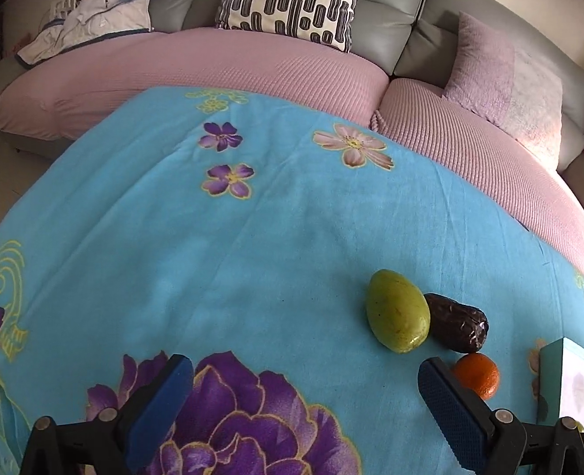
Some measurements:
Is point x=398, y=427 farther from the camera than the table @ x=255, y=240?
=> No.
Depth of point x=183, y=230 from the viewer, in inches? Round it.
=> 7
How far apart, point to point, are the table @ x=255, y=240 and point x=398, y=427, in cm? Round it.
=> 15
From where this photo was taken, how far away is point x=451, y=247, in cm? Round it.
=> 21
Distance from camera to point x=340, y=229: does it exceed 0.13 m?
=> Yes.
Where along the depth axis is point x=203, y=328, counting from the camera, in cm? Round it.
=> 14
